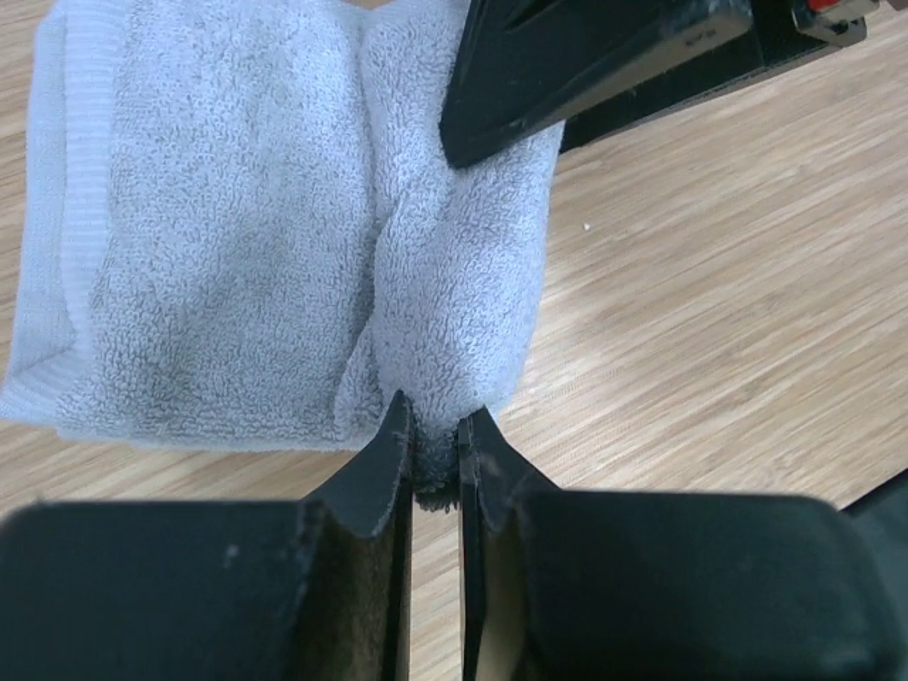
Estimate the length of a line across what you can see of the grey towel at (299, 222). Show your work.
Physical size ≈ 13.9 cm
Edge pixels: (29, 200), (544, 242)
Size in pixels = √((544 - 29)² + (242 - 200)²) = 517 px
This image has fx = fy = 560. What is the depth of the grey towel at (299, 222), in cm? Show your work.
Distance = focal length · physical size / size in pixels = 560 · 13.9 / 517 = 15.1 cm
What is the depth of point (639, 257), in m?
0.20
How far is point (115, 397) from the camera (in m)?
0.14
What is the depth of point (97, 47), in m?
0.15
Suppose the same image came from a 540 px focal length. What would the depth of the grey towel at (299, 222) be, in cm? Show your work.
Distance = focal length · physical size / size in pixels = 540 · 13.9 / 517 = 14.5 cm
